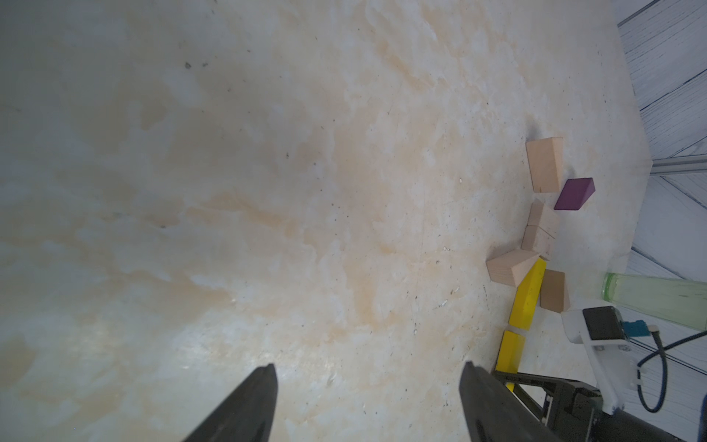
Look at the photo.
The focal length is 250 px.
the yellow wooden bar at column 528, row 289 L-R distance from jaws (m; use signs: + is right):
0.211
remaining stroke from fingertips to the yellow wooden bar at column 528, row 289 (m):
0.182
